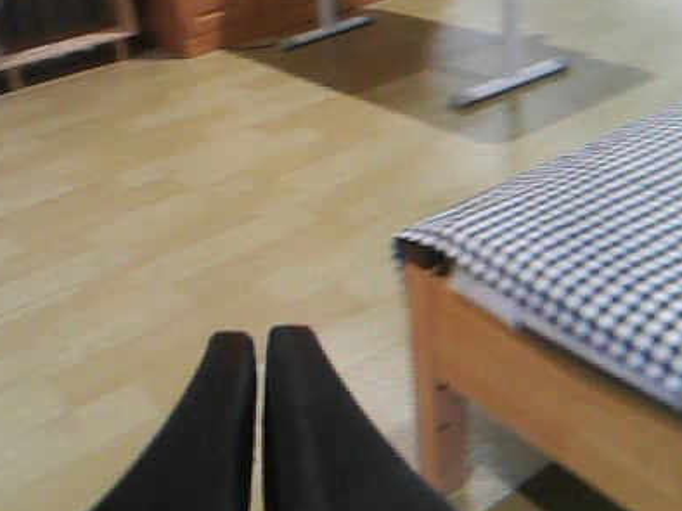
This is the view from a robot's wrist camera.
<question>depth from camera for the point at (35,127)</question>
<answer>It's about 9.3 feet away.</answer>
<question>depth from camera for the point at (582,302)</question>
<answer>It's about 3.0 feet away.</answer>
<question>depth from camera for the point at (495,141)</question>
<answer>It's about 8.1 feet away.</answer>
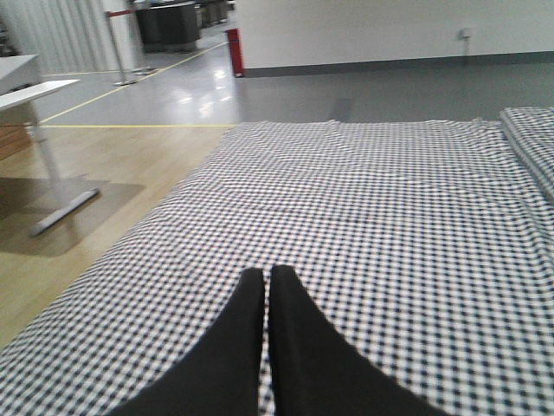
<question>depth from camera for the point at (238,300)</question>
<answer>It's about 0.3 feet away.</answer>
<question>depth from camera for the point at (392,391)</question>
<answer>It's about 0.2 feet away.</answer>
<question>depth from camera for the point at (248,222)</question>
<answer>It's about 3.5 feet away.</answer>
